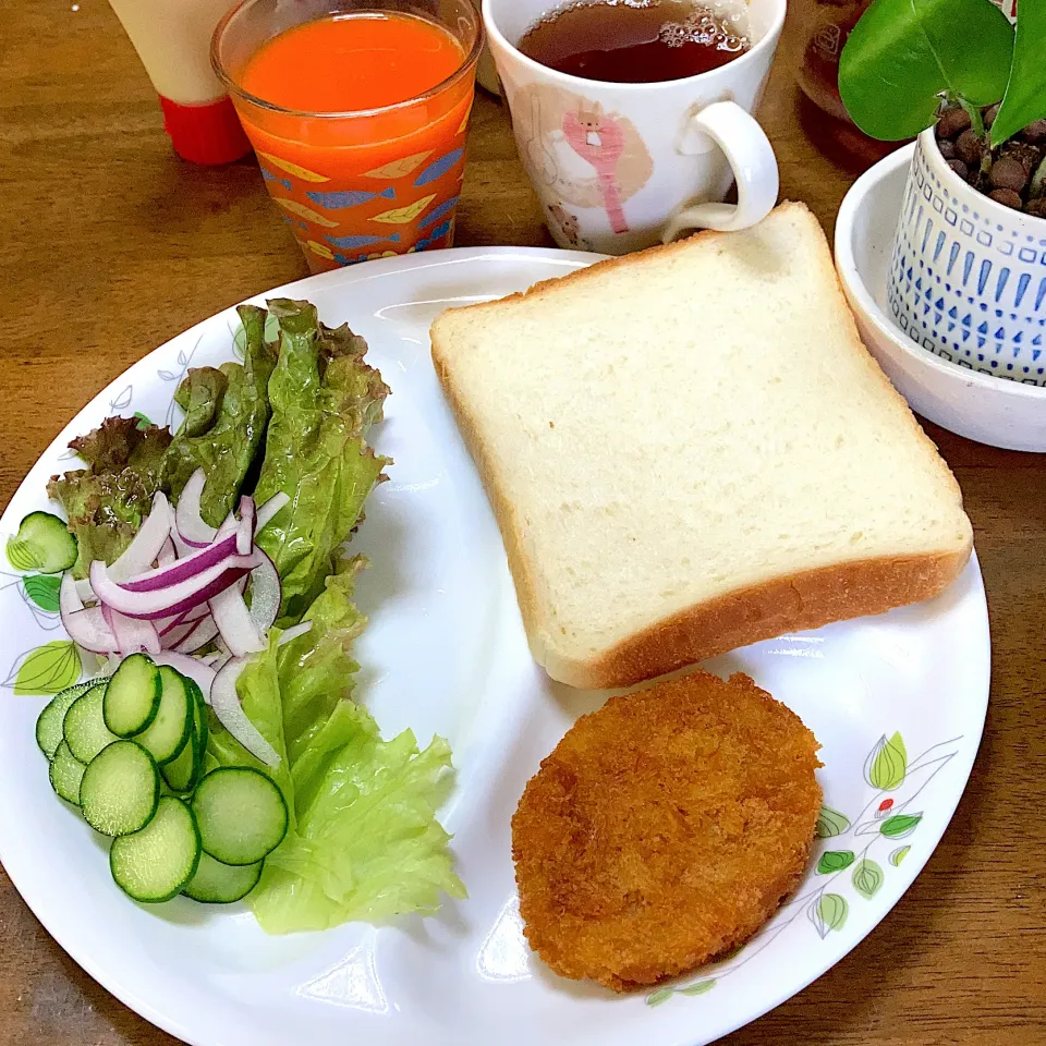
Prompt: depth of point x=478, y=308
A rough figure will do. Answer in a sentence.
Response: The estimated depth of point x=478, y=308 from the camera is 450 mm.

Prompt: distance from the sliced red onion seen at x=171, y=593 to the fried croquette seen at x=665, y=829? A rough figure will do. Answer in a sentence.
Response: The fried croquette seen at x=665, y=829 lies at a distance from the sliced red onion seen at x=171, y=593 of about 137 mm.

Prompt: For the log: distance between the thin cucumber slice seen at x=157, y=854 and the green lettuce leaf seen at x=342, y=782? A rough figure will do. Answer in a sentence.
Response: The segment joining the thin cucumber slice seen at x=157, y=854 and the green lettuce leaf seen at x=342, y=782 has a length of 48 mm.

Prompt: Measure how much further back the slice of white bread seen at x=697, y=452 is relative to the fried croquette seen at x=665, y=829. A rough figure will do. Answer in a sentence.
Response: The front-to-back separation from the fried croquette seen at x=665, y=829 back to the slice of white bread seen at x=697, y=452 is 67 mm.

Prompt: Give the depth of the thin cucumber slice seen at x=157, y=854 relative to the camera. A rough figure will do. Answer in a sentence.
Response: The scene depth at the thin cucumber slice seen at x=157, y=854 is 343 mm.

Prompt: Given 300 mm, is point x=441, y=715 nearer the camera than that?
Response: No.

Prompt: How far is point x=478, y=308 located from the slice of white bread seen at x=697, y=452? A rough figure will do. Answer in a sentence.
Response: As the crow flies, point x=478, y=308 to the slice of white bread seen at x=697, y=452 is 85 mm.

Prompt: Distance of point x=441, y=715 relative to point x=606, y=428? A rough figure will do. Answer in a sentence.
Response: Measured point to point, point x=606, y=428 and point x=441, y=715 are 94 mm apart.

